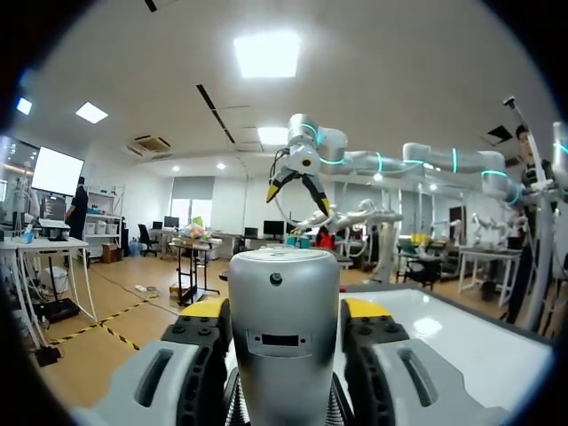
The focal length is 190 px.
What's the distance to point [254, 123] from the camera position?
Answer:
274 cm
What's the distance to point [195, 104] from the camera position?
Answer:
203 cm
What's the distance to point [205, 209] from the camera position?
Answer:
469 cm
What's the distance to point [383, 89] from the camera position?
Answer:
162 cm
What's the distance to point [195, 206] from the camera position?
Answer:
468 cm
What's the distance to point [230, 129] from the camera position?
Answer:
285 cm
